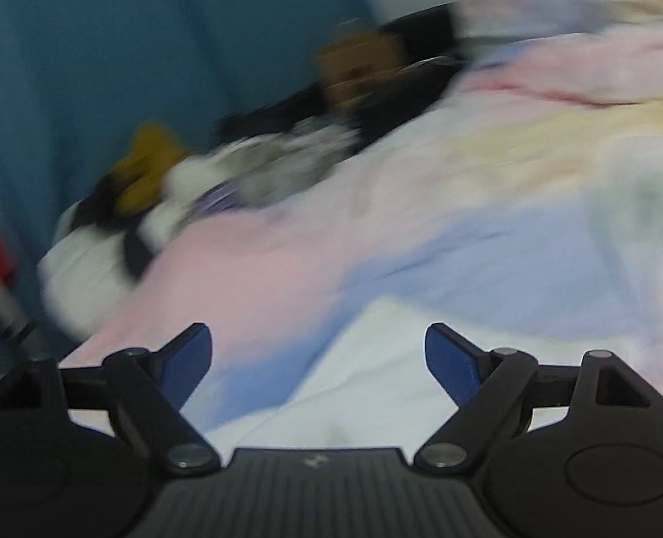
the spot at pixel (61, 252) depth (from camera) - 116 cm
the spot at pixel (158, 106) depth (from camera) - 142 cm
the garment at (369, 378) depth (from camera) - 31 cm
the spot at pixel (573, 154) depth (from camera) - 44 cm
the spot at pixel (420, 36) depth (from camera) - 143 cm
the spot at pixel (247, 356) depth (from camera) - 40 cm
